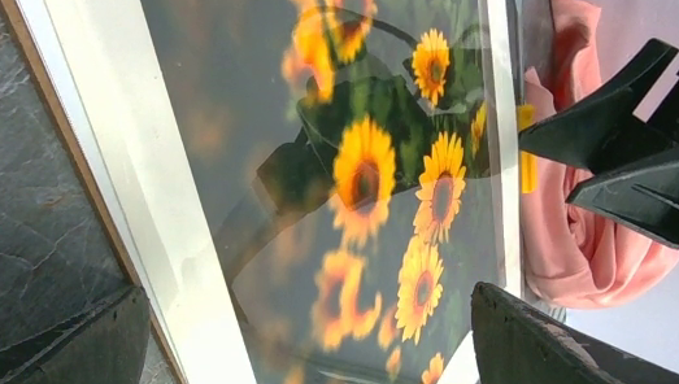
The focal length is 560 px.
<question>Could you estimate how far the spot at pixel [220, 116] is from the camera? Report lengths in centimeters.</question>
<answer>16.7 cm</answer>
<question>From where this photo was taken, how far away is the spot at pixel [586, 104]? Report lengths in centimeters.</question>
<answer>39.7 cm</answer>
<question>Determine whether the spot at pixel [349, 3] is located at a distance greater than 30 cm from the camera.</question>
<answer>No</answer>
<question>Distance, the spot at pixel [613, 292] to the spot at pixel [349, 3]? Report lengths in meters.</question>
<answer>0.375 m</answer>
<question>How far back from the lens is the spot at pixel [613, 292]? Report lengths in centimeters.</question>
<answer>47.7 cm</answer>
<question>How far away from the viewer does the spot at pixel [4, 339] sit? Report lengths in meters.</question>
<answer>0.118 m</answer>
